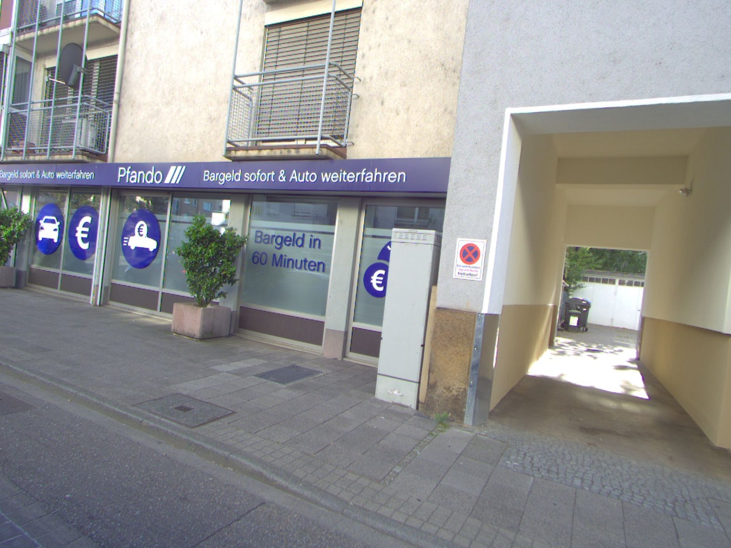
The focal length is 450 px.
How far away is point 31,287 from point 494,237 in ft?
37.6

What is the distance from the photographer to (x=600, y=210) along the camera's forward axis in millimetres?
13434

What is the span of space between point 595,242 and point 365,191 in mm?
9804

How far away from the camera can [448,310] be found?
4.71 meters

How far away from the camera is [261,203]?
26.9ft

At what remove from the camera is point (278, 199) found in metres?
8.44

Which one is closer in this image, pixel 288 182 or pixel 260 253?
pixel 288 182

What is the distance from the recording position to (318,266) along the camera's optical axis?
724 centimetres

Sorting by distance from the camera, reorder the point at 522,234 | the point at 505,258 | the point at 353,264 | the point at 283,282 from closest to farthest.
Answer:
the point at 505,258
the point at 522,234
the point at 353,264
the point at 283,282

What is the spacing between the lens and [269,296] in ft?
26.7

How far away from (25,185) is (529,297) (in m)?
11.3

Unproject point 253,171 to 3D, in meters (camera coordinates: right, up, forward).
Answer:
(-1.79, 1.57, 7.20)

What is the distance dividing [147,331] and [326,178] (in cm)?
391

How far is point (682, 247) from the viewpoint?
27.0 feet

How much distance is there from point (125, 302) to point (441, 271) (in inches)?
286

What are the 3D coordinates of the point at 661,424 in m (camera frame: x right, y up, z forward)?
(3.73, -1.83, 5.78)

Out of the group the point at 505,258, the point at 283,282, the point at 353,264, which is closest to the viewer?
the point at 505,258

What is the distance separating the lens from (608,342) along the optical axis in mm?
17462

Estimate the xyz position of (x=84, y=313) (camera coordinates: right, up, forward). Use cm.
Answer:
(-543, -73, 852)

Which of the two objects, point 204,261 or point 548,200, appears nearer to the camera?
point 204,261

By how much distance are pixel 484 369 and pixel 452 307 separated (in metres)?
0.68

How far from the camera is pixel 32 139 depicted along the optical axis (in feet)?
36.0

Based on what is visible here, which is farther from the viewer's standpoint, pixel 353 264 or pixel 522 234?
pixel 353 264
